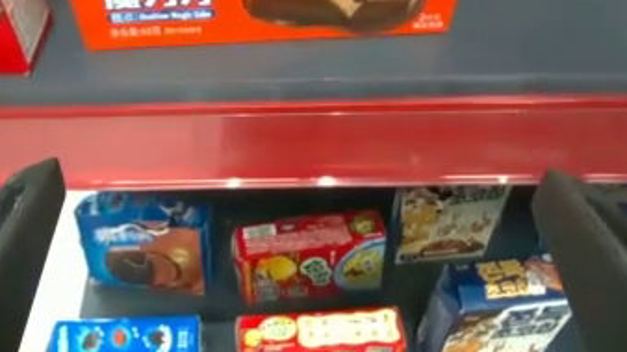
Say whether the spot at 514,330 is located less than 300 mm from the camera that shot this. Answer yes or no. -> no
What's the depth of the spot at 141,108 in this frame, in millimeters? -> ~265 mm
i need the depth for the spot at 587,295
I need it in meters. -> ~0.113 m
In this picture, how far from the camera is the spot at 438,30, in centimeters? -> ~29.9 cm
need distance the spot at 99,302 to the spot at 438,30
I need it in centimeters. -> ~48.0 cm
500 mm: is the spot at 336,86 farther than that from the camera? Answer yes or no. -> no
